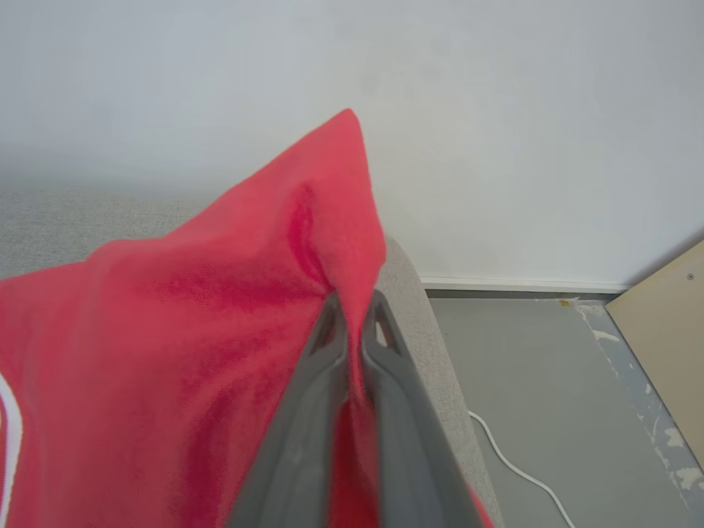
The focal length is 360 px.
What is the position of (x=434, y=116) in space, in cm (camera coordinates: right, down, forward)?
(9.7, -17.2, 43.4)

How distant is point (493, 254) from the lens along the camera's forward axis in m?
0.641

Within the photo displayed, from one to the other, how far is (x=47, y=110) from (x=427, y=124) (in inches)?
15.48

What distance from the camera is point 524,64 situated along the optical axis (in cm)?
40.5

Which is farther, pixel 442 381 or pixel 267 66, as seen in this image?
pixel 267 66

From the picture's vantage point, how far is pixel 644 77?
0.437 meters

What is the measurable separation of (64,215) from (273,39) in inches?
9.34

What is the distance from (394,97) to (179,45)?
21.4cm

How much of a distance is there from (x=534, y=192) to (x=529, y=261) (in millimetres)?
174

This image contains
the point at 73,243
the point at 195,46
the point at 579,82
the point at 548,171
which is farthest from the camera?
the point at 548,171

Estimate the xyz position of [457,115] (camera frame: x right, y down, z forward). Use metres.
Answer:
(0.125, -0.176, 0.437)

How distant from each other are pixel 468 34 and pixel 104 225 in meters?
0.382

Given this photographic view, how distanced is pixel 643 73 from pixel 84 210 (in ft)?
2.033

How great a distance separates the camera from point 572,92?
0.437 meters

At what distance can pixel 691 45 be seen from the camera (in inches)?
16.29

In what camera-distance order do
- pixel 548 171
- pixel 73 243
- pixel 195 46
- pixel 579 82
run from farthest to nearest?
pixel 548 171 > pixel 579 82 > pixel 195 46 > pixel 73 243

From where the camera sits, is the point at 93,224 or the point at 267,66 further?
the point at 267,66

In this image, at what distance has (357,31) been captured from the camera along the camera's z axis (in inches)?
14.10

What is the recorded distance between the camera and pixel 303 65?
37.3 cm

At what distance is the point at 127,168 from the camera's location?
1.375 ft

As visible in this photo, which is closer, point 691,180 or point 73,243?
point 73,243

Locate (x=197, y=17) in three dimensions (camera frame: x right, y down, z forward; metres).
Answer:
(-0.135, -0.214, 0.331)

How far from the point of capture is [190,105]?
38.2cm
